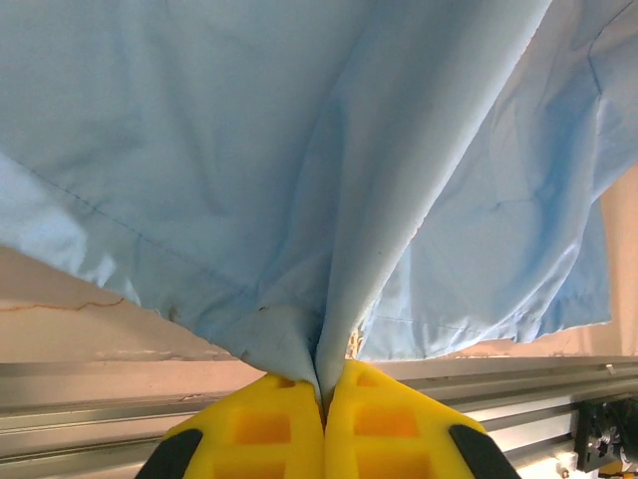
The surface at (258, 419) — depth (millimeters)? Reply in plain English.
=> The estimated depth of the surface at (258, 419) from the camera is 72 mm.
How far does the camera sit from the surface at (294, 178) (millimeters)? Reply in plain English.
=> Looking through the camera, the surface at (294, 178) is about 162 mm away.
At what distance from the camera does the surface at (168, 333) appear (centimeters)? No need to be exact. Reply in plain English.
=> Looking through the camera, the surface at (168, 333) is about 16 cm away.
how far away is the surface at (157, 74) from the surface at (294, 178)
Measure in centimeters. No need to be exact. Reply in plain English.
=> The surface at (294, 178) and the surface at (157, 74) are 6 cm apart.
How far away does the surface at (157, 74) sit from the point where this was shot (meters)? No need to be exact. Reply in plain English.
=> The range from the camera to the surface at (157, 74) is 0.14 m.
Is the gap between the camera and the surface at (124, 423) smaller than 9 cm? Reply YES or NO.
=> NO
